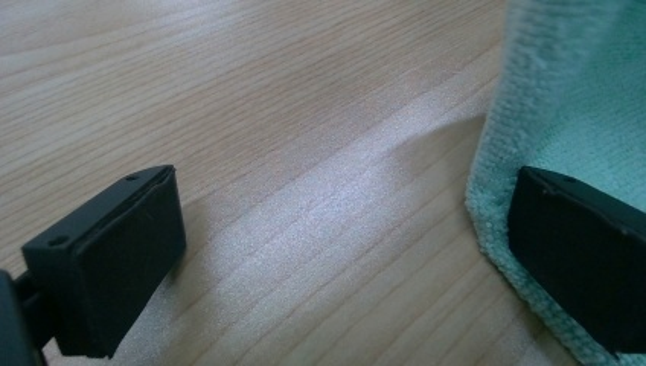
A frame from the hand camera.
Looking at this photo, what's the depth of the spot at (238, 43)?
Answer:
Approximately 125 millimeters
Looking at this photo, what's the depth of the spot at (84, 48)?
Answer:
Approximately 123 millimeters
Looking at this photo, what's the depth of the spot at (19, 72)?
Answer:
Approximately 118 millimeters
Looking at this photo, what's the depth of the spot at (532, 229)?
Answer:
Approximately 78 millimeters
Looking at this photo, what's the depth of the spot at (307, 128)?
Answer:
Approximately 111 millimeters
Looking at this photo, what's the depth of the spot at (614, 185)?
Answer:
Approximately 93 millimeters
